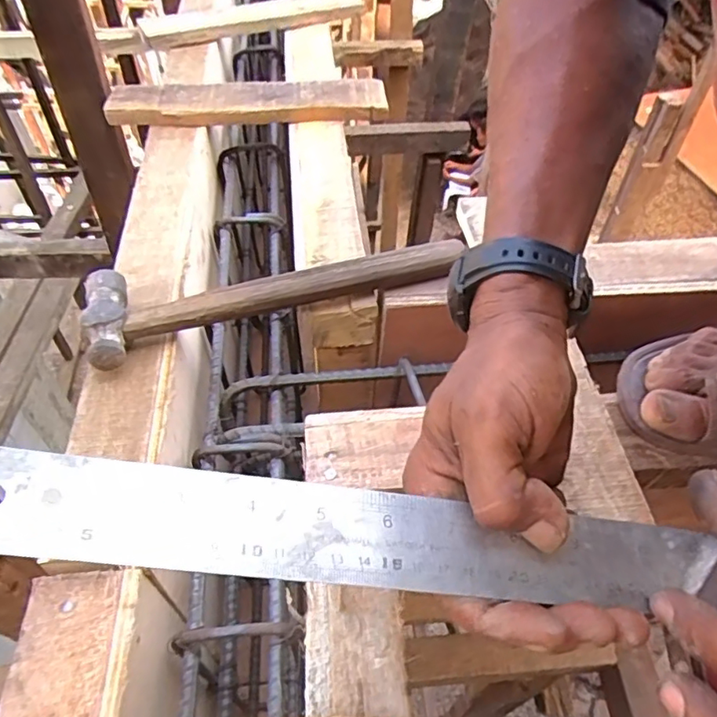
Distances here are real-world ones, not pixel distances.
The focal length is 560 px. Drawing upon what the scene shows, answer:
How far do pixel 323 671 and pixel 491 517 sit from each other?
0.17 m

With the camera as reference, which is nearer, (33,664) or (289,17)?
(33,664)

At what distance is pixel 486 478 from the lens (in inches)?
7.87

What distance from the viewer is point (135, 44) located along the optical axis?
1719mm

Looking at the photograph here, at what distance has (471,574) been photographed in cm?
20.1

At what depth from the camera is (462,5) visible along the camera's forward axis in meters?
1.31

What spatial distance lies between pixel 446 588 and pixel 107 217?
3.049 feet

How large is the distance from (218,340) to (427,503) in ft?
1.20

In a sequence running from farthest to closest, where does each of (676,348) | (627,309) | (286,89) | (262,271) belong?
(262,271), (286,89), (627,309), (676,348)

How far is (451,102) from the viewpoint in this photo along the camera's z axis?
4.754 ft

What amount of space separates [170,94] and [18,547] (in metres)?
0.65

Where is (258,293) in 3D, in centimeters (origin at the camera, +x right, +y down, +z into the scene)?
(-8.1, -5.1, 45.8)

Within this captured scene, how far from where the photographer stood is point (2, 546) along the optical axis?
17.1 cm

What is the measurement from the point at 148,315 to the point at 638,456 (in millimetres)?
375

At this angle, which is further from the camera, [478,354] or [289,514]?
[478,354]

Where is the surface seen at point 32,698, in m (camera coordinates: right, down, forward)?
(-0.176, 0.184, 0.290)

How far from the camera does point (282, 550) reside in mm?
191

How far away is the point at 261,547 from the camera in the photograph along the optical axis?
0.19m

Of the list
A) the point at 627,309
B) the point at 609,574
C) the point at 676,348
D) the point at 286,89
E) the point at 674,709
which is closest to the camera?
the point at 674,709

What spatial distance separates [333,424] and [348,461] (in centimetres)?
3.4

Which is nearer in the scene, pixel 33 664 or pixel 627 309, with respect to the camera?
pixel 33 664

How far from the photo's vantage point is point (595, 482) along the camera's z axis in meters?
0.36

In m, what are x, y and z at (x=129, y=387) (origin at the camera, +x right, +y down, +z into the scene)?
(-0.173, 0.023, 0.424)
